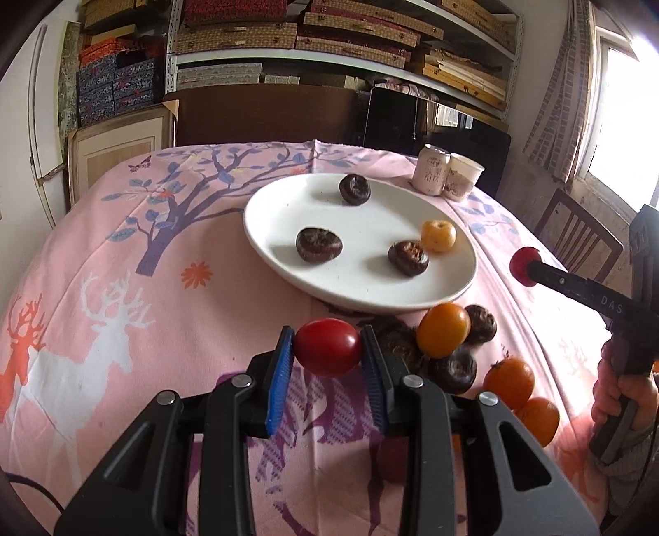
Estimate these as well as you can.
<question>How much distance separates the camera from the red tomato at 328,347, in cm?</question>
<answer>10.4</answer>
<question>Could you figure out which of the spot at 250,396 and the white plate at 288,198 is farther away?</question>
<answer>white plate at 288,198</answer>
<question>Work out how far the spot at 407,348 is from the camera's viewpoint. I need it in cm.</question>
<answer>16.8</answer>
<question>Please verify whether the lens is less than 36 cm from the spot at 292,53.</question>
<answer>no</answer>
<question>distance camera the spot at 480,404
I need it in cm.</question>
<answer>6.0</answer>
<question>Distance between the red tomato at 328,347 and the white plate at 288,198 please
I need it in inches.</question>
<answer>9.9</answer>
